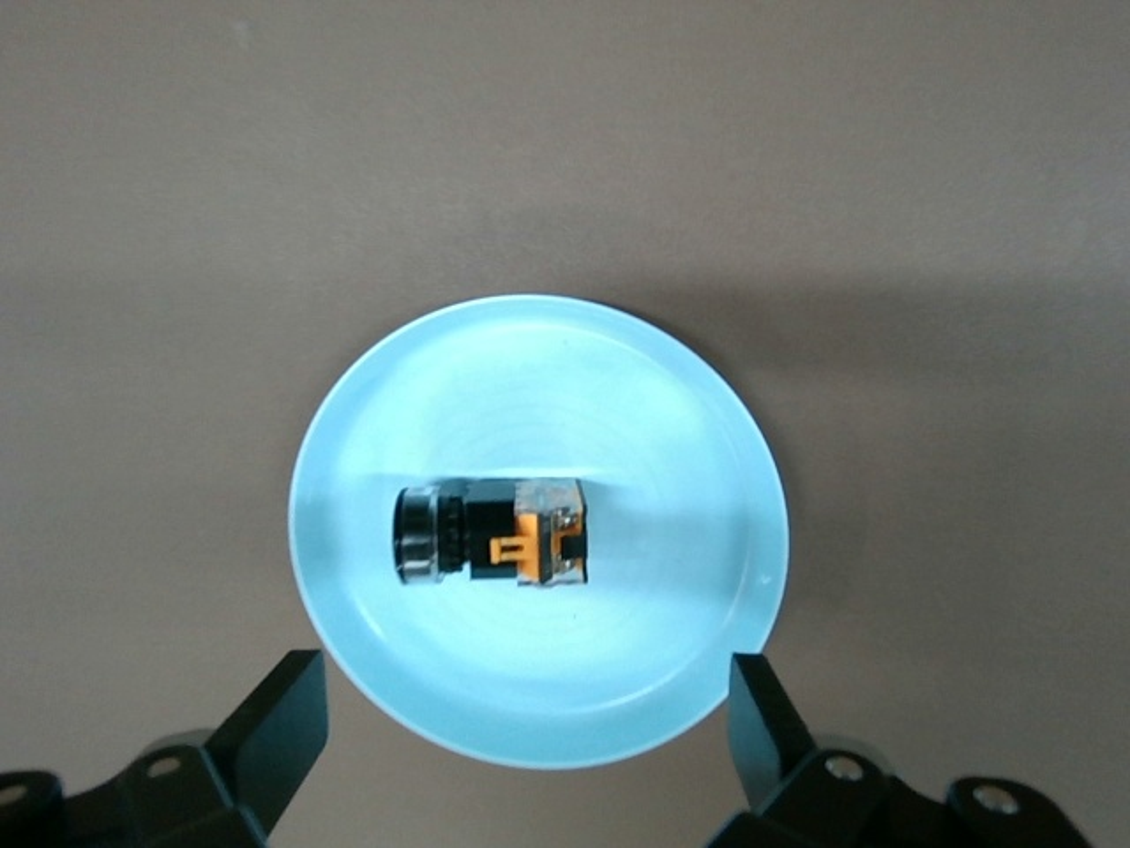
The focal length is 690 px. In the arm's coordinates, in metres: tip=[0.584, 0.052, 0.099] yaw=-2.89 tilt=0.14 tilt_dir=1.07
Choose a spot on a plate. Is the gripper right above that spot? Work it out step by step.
Plate: pixel (707, 444)
Spot straight below the gripper: (559, 575)
Gap right in the image: about 0.052 m
Gap up in the image: about 0.040 m
Image right, in the arm's axes = (cos(yaw), sin(yaw)) = (cos(-2.89), sin(-2.89)) = (-0.969, -0.249)
Image up, in the arm's axes = (-sin(yaw), cos(yaw)) = (0.249, -0.969)
Move = gap right * image right + gap up * image up = 0.052 * (-0.969, -0.249) + 0.040 * (0.249, -0.969) = (-0.040, -0.052) m
Target = tip + move = (0.584, 0.052) + (-0.040, -0.052) = (0.544, 0.000) m
Length of the move = sqrt((-0.040)^2 + (-0.052)^2) = 0.066 m
Lined up (within 0.02 m)? 0.066 >= 0.02, so no
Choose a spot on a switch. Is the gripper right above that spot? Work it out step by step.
Switch: pixel (491, 534)
Spot straight below the gripper: (559, 575)
Gap right in the image: about -0.023 m
Gap up in the image: about 0.014 m
Image right, in the arm's axes = (cos(yaw), sin(yaw)) = (cos(-2.89), sin(-2.89)) = (-0.969, -0.249)
Image up, in the arm's axes = (-sin(yaw), cos(yaw)) = (0.249, -0.969)
Move = gap right * image right + gap up * image up = -0.023 * (-0.969, -0.249) + 0.014 * (0.249, -0.969) = (0.026, -0.008) m
Target = tip + move = (0.584, 0.052) + (0.026, -0.008) = (0.610, 0.044) m
Length of the move = sqrt(0.026^2 + (-0.008)^2) = 0.027 m
Lined up (within 0.02 m)? 0.027 >= 0.02, so no
